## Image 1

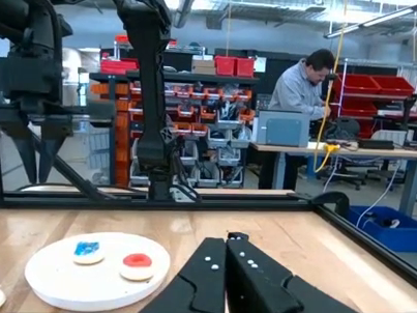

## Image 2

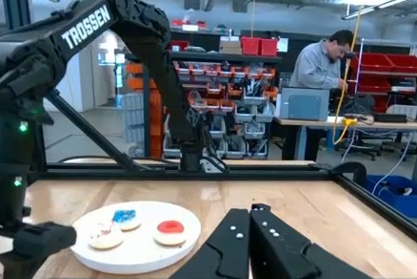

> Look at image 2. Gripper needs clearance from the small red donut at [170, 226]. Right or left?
Right
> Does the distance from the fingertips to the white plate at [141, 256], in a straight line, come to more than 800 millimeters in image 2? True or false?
False
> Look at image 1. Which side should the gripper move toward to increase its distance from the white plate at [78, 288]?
Right
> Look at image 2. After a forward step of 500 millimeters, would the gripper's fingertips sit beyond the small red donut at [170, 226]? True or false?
True
